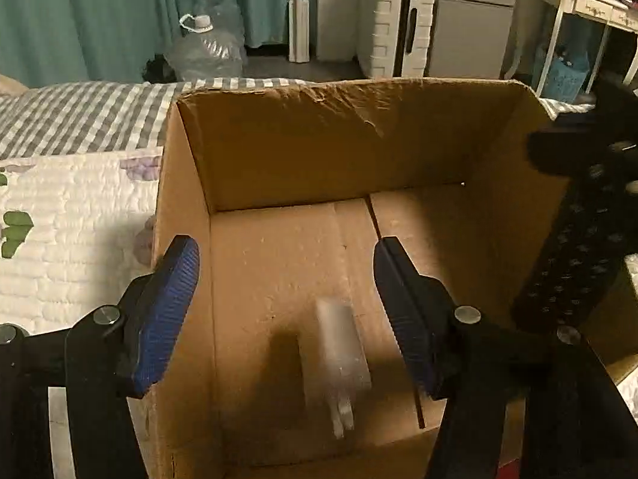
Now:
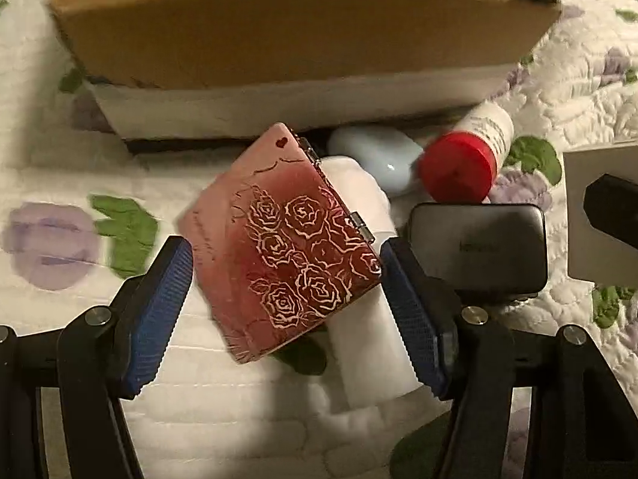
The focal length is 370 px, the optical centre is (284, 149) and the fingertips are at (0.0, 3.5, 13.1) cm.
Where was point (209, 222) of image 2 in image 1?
out of view
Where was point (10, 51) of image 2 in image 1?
[51, 310]
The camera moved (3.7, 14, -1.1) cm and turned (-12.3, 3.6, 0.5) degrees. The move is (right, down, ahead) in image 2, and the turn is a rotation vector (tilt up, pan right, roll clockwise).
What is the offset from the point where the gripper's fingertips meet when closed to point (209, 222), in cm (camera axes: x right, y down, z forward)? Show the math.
Same point in image 1: out of view, so can't triangulate
Depth ≈ 14.4 cm
Right of the camera = (x − centre x) × depth ÷ focal length = (209 − 284) × 14.4 ÷ 370 = -2.9 cm
Down from the camera = (y − centre y) × depth ÷ focal length = (222 − 149) × 14.4 ÷ 370 = 2.8 cm
Offset = (right, down, depth) − fingertips = (-2.9, 2.8, 14.4) − (0.0, 3.5, 13.1) = (-2.9, -0.7, 1.3) cm
Between the fingers? maybe
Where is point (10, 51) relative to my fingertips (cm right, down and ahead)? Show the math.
Same point in image 1: (51, 310)
Lens distortion: too large to triangulate
Depth ≈ 21.4 cm
Right of the camera ≈ -20.6 cm
Down from the camera ≈ -7.3 cm
Offset = (right, down, depth) − fingertips = (-20.6, -7.3, 21.4) − (0.0, 3.5, 13.1) = (-20.6, -10.8, 8.3) cm
Between the fingers? no
